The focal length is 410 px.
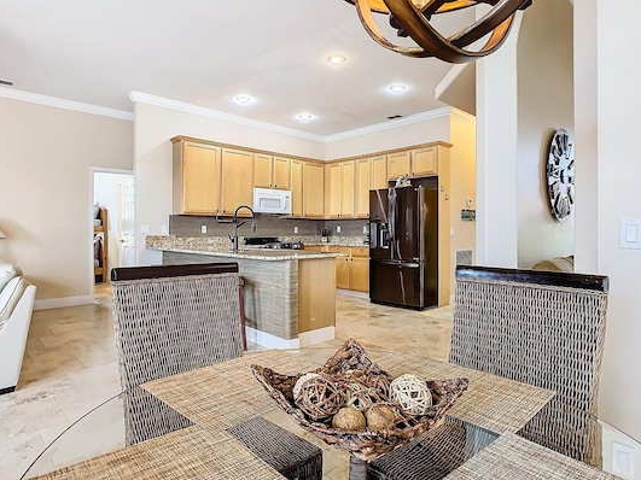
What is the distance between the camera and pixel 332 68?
4192 millimetres

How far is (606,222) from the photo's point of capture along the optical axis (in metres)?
1.69

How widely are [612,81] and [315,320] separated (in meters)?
2.89

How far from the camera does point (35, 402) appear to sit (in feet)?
8.41

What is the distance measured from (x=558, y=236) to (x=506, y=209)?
187 cm

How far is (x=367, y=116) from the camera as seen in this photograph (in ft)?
19.6

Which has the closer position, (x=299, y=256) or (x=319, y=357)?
(x=319, y=357)

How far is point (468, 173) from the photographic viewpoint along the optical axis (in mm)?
6009

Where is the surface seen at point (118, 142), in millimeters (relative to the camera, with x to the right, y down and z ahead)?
(-2895, -1396, 5717)

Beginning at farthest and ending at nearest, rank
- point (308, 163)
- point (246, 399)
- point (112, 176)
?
point (112, 176)
point (308, 163)
point (246, 399)

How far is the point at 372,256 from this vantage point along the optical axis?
5828 mm

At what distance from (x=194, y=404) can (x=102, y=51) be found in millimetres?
3905

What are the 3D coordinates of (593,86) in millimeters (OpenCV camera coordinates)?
(1205, -683, 1839)

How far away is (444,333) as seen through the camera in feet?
14.1

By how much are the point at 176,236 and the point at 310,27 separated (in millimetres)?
3231

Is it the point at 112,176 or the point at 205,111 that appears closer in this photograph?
the point at 205,111

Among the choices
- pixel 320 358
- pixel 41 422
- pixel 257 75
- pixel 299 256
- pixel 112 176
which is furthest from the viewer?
pixel 112 176

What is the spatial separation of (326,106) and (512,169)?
139 inches

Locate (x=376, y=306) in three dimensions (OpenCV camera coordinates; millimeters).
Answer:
(757, 917, 5674)

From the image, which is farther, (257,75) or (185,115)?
(185,115)

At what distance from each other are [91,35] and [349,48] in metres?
2.28

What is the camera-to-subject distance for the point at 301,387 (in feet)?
2.60

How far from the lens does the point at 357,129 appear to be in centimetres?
669
